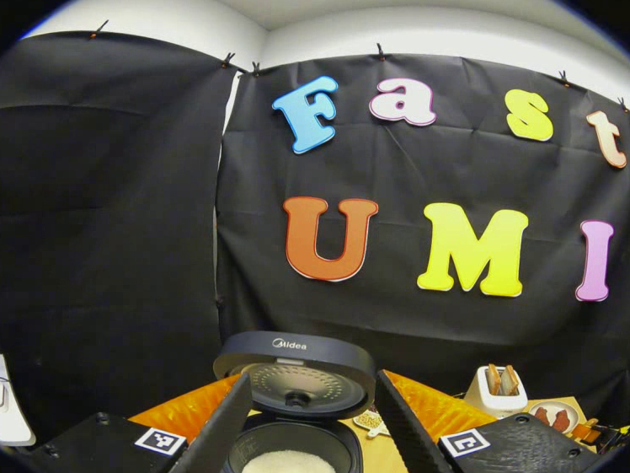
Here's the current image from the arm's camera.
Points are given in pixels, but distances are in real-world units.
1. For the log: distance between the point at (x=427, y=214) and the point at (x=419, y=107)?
approximately 40.7cm
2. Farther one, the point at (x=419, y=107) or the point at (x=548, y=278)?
the point at (x=419, y=107)
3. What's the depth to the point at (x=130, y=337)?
approximately 61.6cm
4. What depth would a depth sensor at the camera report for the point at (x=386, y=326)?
approximately 73.3cm
